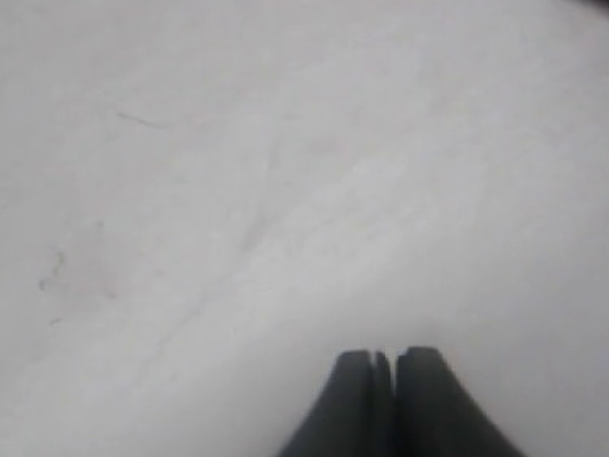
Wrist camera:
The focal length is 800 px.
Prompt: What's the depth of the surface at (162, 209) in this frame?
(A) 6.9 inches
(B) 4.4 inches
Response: (A) 6.9 inches

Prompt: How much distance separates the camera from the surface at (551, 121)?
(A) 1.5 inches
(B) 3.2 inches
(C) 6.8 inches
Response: (C) 6.8 inches

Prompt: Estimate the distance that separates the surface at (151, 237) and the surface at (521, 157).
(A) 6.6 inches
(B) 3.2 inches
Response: (B) 3.2 inches

